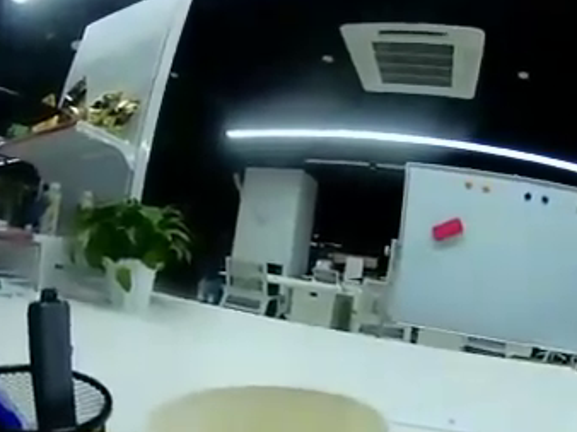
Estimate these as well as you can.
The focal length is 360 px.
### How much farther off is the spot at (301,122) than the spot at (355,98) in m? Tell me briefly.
Looks like 0.74 metres.

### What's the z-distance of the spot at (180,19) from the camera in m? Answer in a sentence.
It's about 1.37 metres away.

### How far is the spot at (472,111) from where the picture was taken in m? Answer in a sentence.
The depth is 3.17 metres.

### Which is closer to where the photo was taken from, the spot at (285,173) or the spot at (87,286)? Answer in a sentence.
The spot at (87,286) is closer to the camera.

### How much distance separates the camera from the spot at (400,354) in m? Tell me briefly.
About 0.83 metres from the camera.

